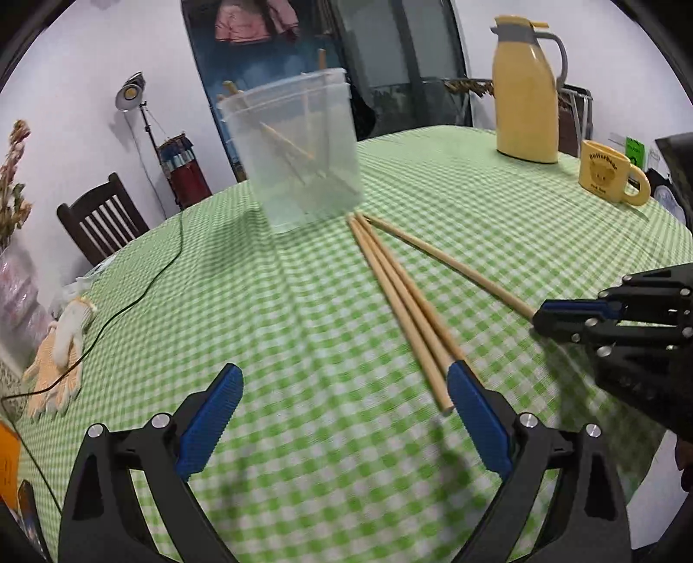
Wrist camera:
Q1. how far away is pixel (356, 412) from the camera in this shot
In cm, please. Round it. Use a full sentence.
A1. In this image, the depth of pixel (356, 412) is roughly 14 cm.

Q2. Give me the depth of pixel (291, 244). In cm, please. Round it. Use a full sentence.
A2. Pixel (291, 244) is at a depth of 29 cm.

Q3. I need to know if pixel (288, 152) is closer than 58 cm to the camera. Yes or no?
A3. Yes

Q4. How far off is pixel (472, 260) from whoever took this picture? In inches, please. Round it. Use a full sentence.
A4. From the viewpoint of this photo, pixel (472, 260) is 8 in away.

